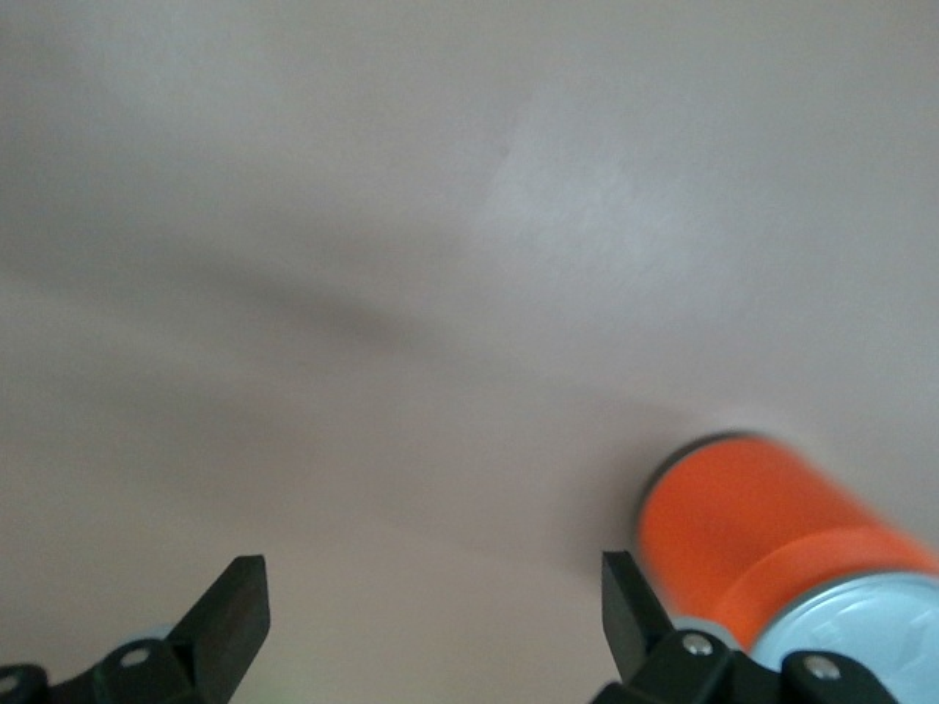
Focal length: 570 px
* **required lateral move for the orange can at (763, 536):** Right
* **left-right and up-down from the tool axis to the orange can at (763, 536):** 215 mm to the right and 93 mm down
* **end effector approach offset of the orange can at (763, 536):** 217 mm
